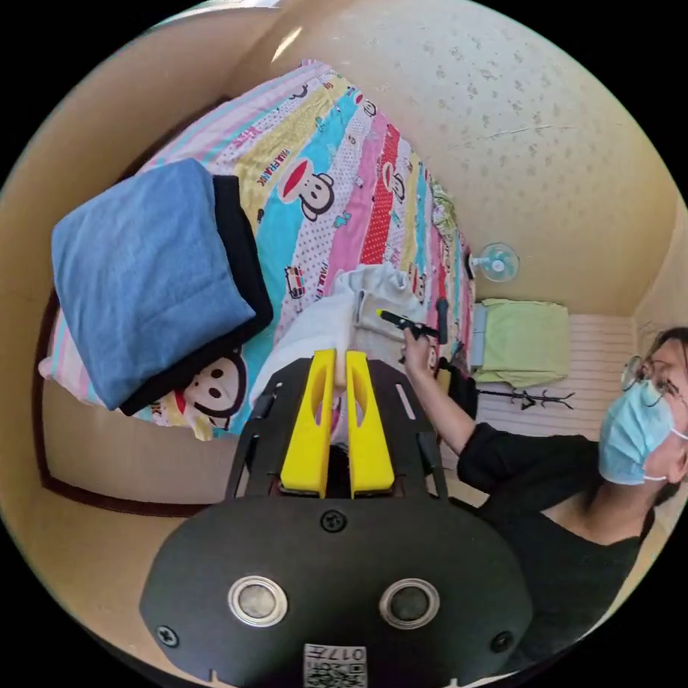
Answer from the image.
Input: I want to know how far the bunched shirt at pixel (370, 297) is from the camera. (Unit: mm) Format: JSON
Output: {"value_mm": 578}
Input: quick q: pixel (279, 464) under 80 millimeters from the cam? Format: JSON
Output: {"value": true}
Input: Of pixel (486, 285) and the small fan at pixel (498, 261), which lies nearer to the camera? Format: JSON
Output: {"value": "small fan at pixel (498, 261)"}
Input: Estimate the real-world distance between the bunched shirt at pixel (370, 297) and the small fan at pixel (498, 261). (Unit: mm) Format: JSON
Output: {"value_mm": 1447}
